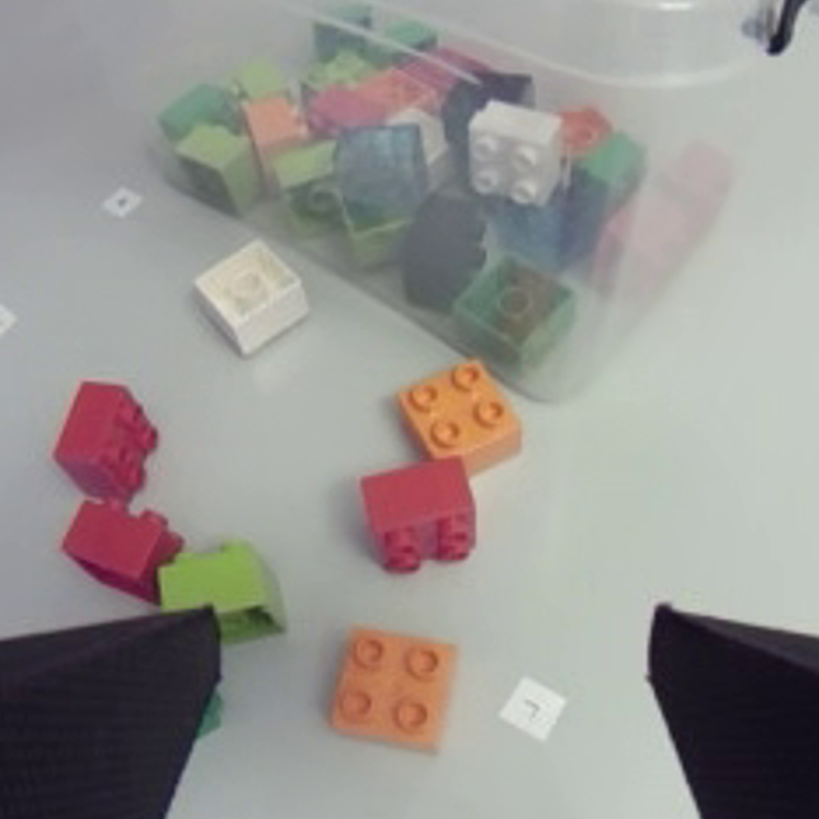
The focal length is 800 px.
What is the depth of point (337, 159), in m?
0.24
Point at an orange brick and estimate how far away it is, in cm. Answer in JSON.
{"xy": [390, 691], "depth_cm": 21.8}
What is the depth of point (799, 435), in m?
0.28
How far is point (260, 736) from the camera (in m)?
0.23
